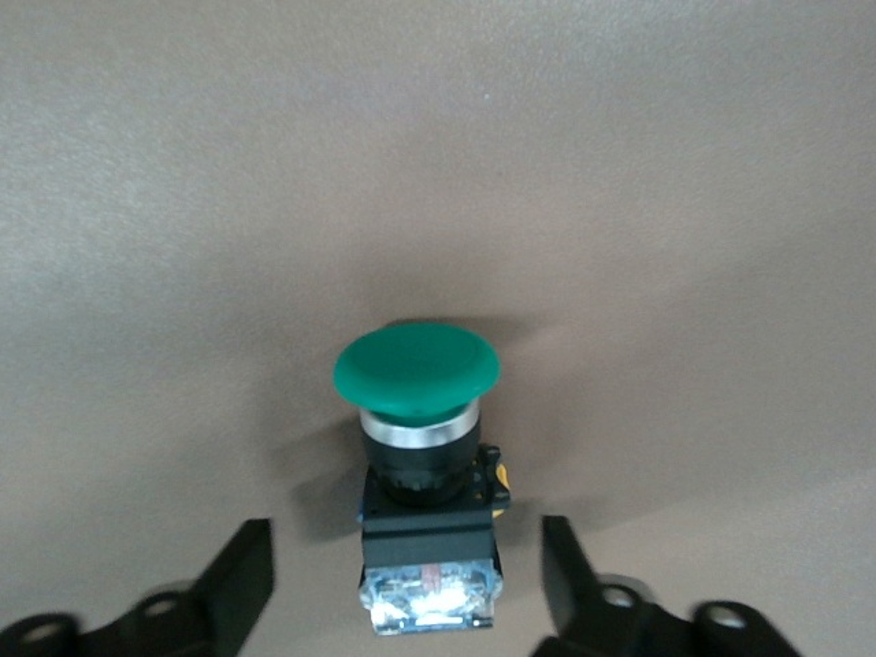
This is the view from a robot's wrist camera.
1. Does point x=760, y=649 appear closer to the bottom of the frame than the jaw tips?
yes
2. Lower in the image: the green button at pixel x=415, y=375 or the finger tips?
the finger tips
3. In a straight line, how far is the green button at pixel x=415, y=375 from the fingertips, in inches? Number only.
2.8
